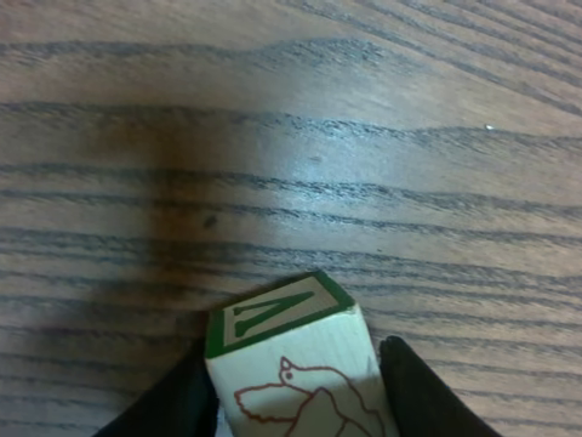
Operator: What depth does the camera see the table at <391, 145> at? (in cm)
Robot: 10.2
Operator: How far does the camera sit from the surface at <449, 249>? (in cm)
Robot: 10.6
Operator: Camera distance of the block at <281, 318>? (in cm)
Robot: 8.3
Operator: Distance between the block at <281, 318> and the surface at <256, 249> please
(in cm)
Robot: 2.2
Operator: what depth is the surface at <154, 333> at
(in cm)
Robot: 9.6
Operator: distance from the table at <391, 145> to the surface at <494, 404>? (in cm)
Robot: 8.1
Operator: distance the surface at <84, 329> and the surface at <154, 333>
(in cm)
Robot: 1.6
Operator: Please report the distance between the lens and the surface at <84, 329>. (in cm)
Robot: 9.3
